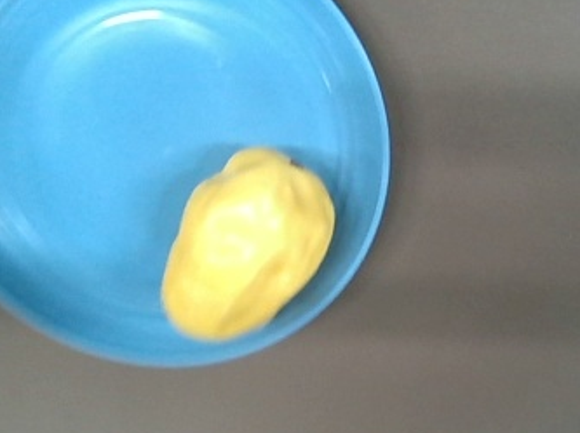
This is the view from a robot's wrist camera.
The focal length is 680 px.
If the light-blue plate at pixel (67, 106) were laid flat and centered on top of the yellow potato, would it overhang the edges?
yes

If the image is split into two equal columns numbered 0 and 1 from the right, which holds the light-blue plate at pixel (67, 106), column 0 or column 1?
column 1

